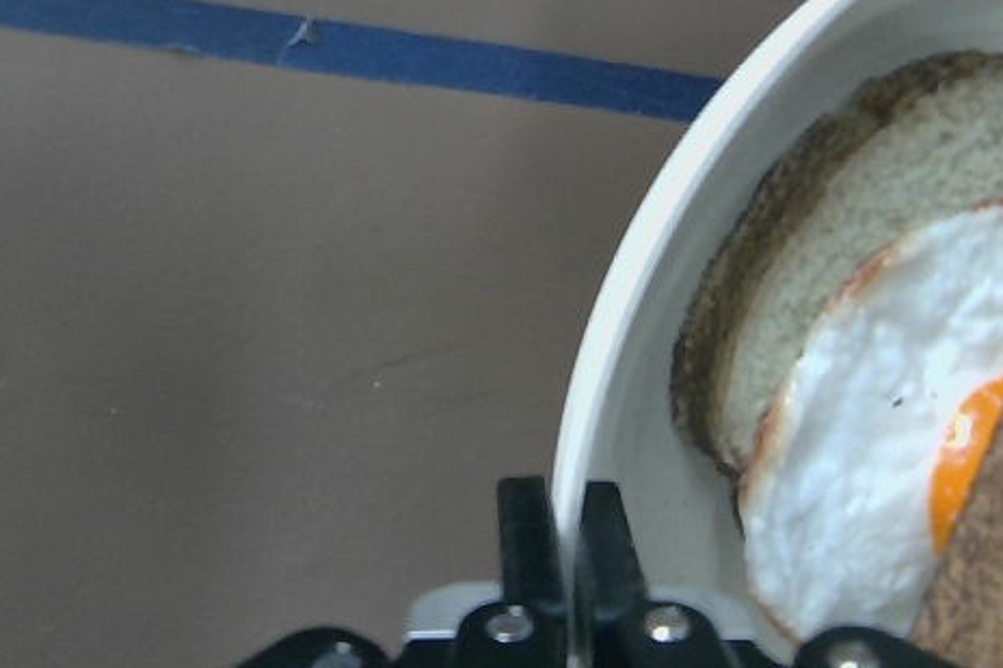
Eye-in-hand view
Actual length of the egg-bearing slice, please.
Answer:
about 8.5 cm
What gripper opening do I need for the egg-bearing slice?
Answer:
about 3.7 cm
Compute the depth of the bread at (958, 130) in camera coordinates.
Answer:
about 18.7 cm
